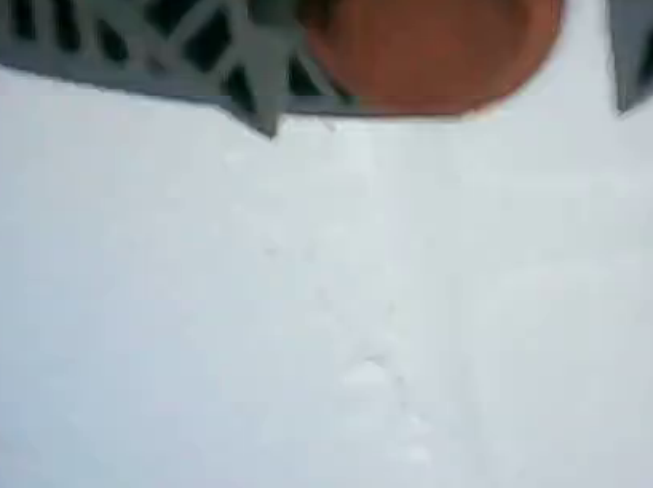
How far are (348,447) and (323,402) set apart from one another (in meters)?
0.017

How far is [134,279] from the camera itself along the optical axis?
0.239 metres

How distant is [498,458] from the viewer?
0.861 feet

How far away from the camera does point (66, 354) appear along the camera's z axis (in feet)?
0.743

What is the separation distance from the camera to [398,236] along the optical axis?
0.886 feet

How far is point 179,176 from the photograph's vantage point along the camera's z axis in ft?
0.825

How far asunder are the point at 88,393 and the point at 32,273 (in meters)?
0.041

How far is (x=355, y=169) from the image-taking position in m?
0.270

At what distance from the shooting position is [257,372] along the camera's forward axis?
244mm

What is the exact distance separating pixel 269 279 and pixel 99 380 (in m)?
0.064

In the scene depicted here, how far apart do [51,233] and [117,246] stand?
20 millimetres

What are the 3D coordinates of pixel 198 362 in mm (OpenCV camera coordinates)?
(-42, 39, 238)

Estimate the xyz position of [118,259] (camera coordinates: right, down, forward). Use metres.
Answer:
(-0.068, 0.005, 0.239)

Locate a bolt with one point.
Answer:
(430, 2)

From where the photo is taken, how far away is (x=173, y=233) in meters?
0.246
